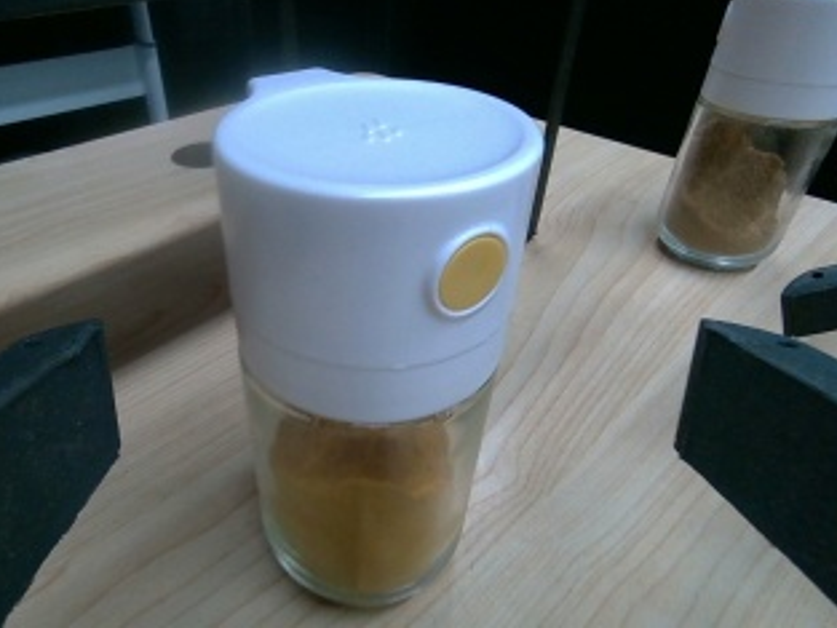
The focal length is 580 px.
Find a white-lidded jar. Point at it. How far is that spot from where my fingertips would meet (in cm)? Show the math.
Where the fingertips would meet: at (386, 346), depth ≈ 11.4 cm
White-lidded jar: at (378, 167), depth ≈ 9.5 cm
Ahead = object depth - fingertip depth = 9.5 - 11.4 = -1.9 cm
Right of the fingertips ≈ -0.3 cm
Down from the fingertips ≈ -3.1 cm
Straight-line distance = √(ahead² + right² + down²) = √((-1.9)² + (-0.3)² + (-3.1)²) = 3.6 cm
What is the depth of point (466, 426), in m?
0.128
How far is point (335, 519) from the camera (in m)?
0.138
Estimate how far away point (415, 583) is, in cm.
16.0
